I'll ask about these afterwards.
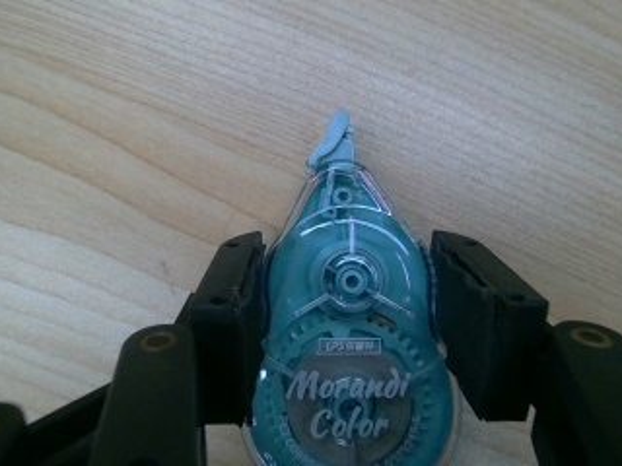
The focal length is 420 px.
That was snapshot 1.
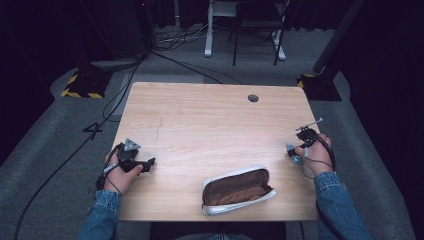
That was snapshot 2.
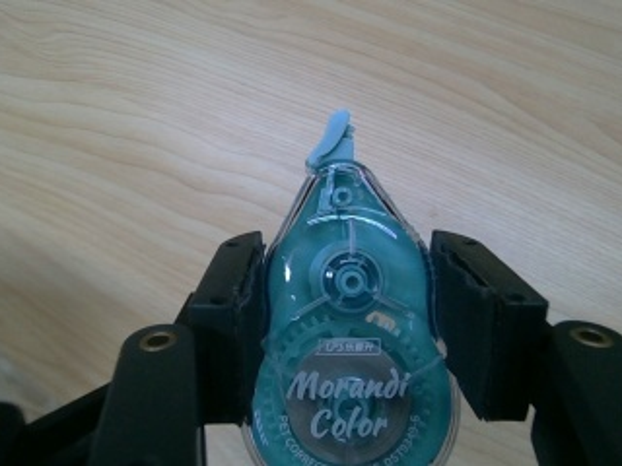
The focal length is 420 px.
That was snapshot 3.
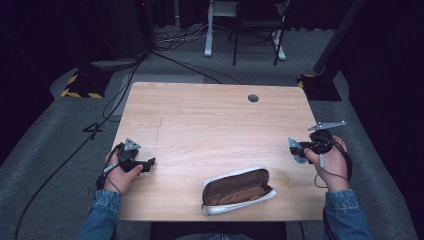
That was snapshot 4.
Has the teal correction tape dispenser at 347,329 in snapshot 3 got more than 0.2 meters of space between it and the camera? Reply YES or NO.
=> NO
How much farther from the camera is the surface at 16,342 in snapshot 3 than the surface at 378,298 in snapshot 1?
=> 0.126 meters
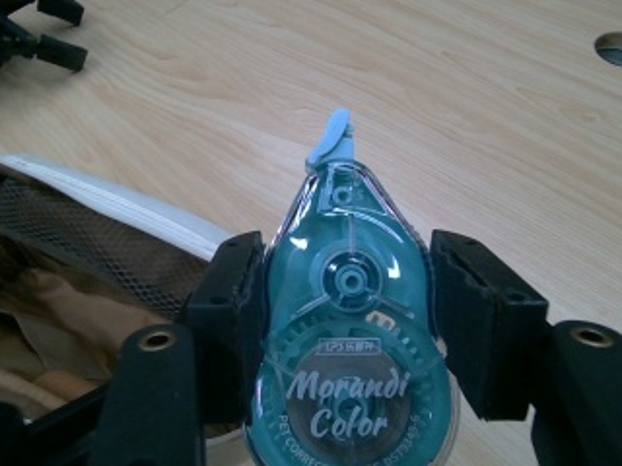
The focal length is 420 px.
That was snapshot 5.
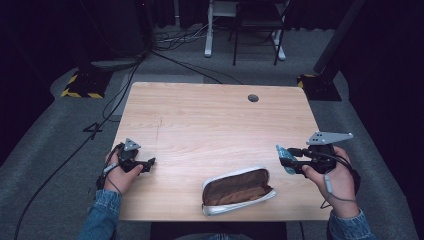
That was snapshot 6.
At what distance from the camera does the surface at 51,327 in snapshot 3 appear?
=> 0.207 meters
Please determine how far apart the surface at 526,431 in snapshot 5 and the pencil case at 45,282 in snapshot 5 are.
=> 0.310 meters
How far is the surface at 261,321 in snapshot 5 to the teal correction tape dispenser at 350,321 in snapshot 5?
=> 0.018 meters
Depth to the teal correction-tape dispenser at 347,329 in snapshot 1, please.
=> 0.079 meters
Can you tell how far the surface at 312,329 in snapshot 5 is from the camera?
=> 0.080 meters
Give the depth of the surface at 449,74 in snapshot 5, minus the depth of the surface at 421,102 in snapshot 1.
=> 0.261 meters
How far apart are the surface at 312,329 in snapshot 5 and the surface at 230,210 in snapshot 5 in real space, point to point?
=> 0.249 meters
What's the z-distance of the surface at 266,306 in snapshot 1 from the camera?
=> 0.085 meters
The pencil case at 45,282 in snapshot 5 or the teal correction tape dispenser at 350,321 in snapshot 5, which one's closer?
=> the teal correction tape dispenser
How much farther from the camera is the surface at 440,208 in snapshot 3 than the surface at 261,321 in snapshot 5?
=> 0.130 meters
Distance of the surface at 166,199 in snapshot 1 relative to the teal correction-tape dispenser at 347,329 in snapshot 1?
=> 0.065 meters
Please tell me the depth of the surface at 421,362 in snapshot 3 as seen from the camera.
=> 0.080 meters
